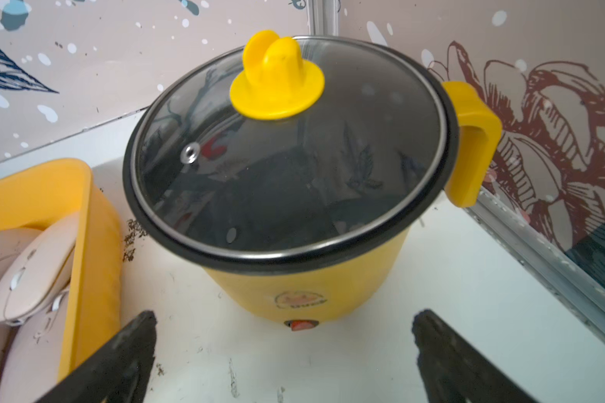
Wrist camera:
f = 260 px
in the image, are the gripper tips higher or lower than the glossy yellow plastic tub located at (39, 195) Lower.
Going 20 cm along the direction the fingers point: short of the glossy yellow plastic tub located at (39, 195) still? No.
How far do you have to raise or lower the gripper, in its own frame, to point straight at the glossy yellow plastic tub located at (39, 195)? Down: 3.7 cm.
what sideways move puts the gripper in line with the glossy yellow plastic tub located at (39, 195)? Left: 23.4 cm.
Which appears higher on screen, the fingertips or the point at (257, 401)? The fingertips.
